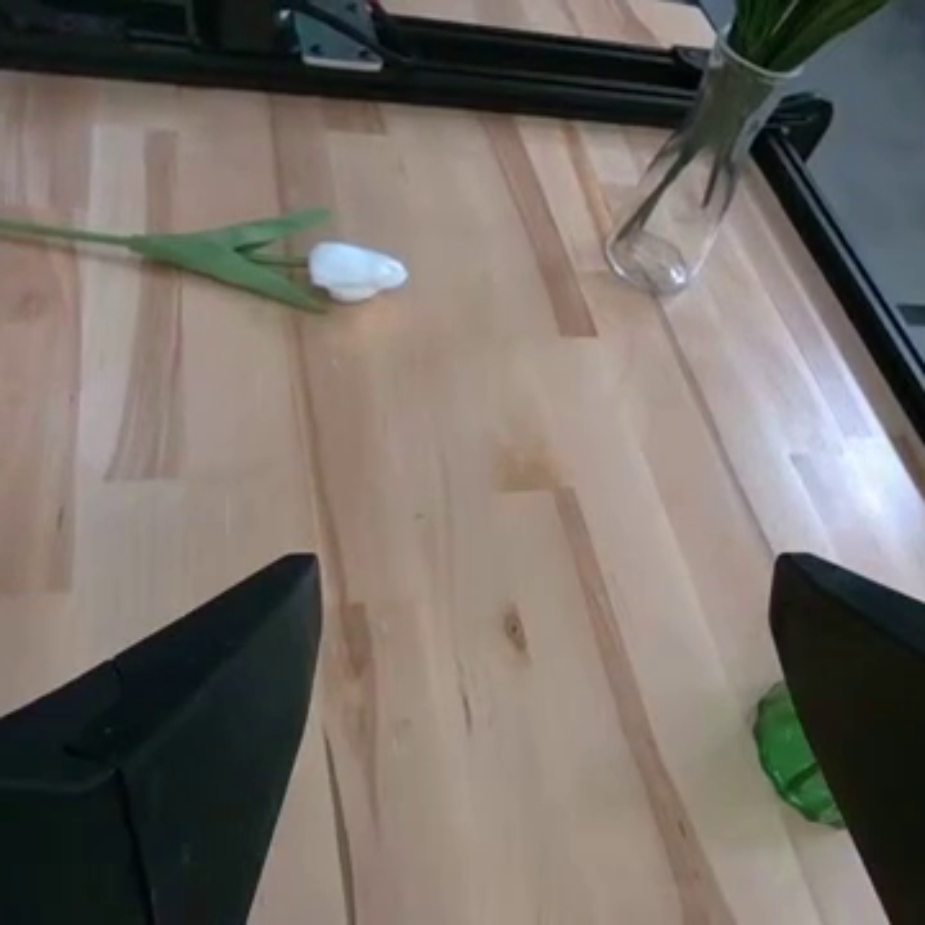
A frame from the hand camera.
Could you tell me how far to the left or right the white flower is from the fingers?
(a) 79 millimeters left
(b) 79 millimeters right
Answer:
a
left or right of the gripper, the green vase?
(a) left
(b) right
Answer:
b
Can you tell how far the green vase is from the camera?
(a) 341 millimeters
(b) 240 millimeters
(c) 484 millimeters
(d) 686 millimeters
Answer:
a
How deep is the white flower relative to the fingertips, in the gripper's pointing direction?
(a) 181 millimeters
(b) 331 millimeters
Answer:
b
For alignment with the green vase, how much vertical motion in the tool frame does the gripper need?
(a) 176 millimeters down
(b) 176 millimeters up
Answer:
a
